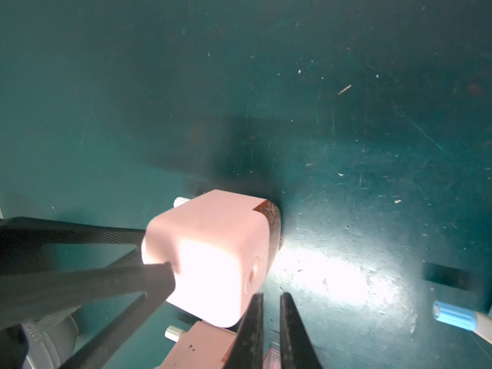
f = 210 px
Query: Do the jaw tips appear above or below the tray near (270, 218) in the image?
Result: Below.
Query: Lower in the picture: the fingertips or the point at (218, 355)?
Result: The point at (218, 355).
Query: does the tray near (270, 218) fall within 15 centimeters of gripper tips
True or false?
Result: True.
